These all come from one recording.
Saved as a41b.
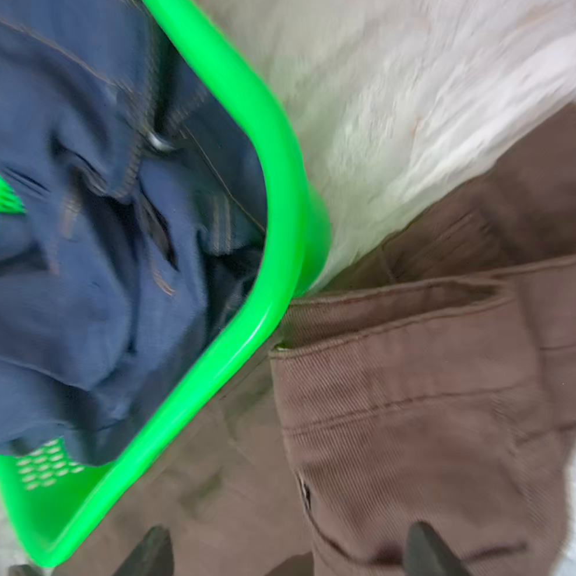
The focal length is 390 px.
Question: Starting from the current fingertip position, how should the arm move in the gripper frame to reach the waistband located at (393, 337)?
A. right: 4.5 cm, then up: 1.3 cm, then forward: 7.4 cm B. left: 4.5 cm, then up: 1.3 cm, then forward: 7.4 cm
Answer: A.

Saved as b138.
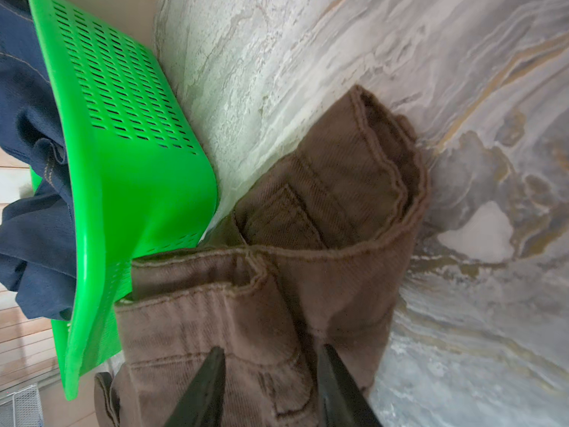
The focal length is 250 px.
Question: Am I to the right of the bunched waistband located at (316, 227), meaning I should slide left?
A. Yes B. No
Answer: B.

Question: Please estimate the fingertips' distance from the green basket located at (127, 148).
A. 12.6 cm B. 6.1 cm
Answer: A.

